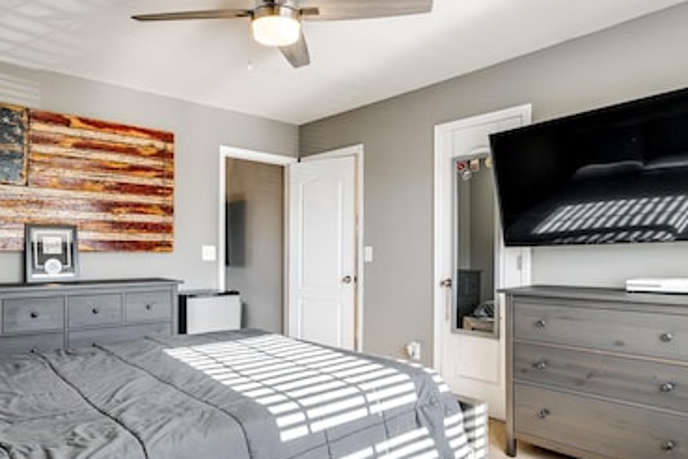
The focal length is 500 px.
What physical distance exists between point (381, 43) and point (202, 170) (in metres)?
1.99

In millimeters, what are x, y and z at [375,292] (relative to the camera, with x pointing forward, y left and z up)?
(4398, -261, -555)

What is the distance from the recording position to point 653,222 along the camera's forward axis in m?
2.72

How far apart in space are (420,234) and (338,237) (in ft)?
2.91

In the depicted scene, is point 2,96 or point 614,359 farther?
point 2,96

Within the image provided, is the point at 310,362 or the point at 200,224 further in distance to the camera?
the point at 200,224

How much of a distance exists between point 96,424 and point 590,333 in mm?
2385

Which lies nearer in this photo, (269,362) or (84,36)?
(269,362)

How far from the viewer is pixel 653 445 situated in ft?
8.09

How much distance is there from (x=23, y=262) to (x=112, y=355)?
1627mm

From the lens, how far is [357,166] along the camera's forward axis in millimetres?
4566

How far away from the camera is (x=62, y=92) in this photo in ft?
11.6

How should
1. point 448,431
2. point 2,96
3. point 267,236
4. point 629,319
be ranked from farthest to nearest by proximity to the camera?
point 267,236, point 2,96, point 629,319, point 448,431

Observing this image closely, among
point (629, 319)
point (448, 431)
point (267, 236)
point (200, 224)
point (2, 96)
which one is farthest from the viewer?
point (267, 236)

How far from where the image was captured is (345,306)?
4.59 metres

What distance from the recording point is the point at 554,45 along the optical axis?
132 inches

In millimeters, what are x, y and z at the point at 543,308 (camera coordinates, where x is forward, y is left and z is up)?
(2842, -1096, -444)

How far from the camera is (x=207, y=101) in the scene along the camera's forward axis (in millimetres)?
4307

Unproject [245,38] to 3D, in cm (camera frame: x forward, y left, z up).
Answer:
(308, 63, 119)

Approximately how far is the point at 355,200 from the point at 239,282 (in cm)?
206

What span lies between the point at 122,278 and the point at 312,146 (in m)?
2.26

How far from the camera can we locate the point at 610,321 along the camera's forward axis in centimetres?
262

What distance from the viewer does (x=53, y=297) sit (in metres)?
3.09
